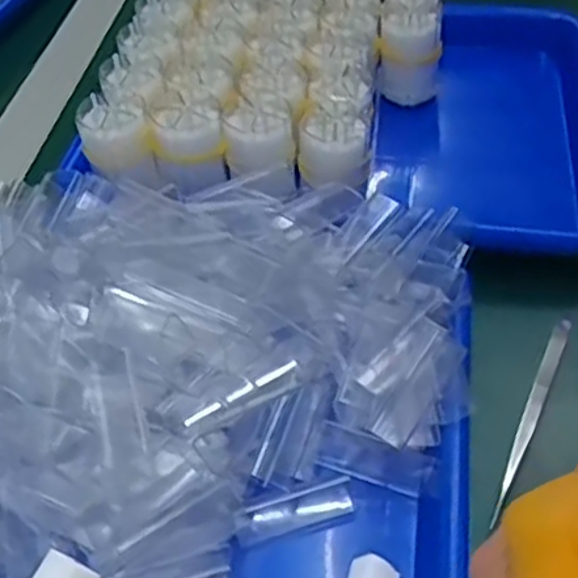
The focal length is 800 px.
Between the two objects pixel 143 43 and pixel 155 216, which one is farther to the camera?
pixel 143 43

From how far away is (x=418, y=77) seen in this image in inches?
22.15

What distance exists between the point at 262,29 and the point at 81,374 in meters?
0.284

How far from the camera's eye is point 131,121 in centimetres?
47.1

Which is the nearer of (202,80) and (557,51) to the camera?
(202,80)

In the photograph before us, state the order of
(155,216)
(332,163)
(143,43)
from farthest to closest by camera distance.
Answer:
(143,43)
(332,163)
(155,216)

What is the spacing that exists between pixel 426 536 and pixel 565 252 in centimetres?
18.8

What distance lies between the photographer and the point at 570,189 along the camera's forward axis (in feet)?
1.647

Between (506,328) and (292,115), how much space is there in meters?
0.174

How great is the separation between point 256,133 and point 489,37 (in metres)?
0.262

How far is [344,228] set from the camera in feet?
1.379

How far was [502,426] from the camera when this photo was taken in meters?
0.413

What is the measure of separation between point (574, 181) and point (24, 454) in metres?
0.362

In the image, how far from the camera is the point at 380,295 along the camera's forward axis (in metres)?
0.397

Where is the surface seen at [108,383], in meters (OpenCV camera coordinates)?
(-0.077, 0.040, 0.350)

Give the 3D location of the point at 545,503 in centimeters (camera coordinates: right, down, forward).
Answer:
(5.6, 4.7, 17.2)

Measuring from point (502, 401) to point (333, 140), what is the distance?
17.1cm

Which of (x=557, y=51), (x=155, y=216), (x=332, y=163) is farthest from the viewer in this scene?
(x=557, y=51)

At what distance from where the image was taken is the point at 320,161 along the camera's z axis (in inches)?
18.09

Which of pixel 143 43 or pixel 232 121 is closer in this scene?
pixel 232 121

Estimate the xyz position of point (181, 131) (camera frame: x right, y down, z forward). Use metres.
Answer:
(-0.061, -0.090, 0.465)

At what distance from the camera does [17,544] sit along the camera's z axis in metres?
0.334

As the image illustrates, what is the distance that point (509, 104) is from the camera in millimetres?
598
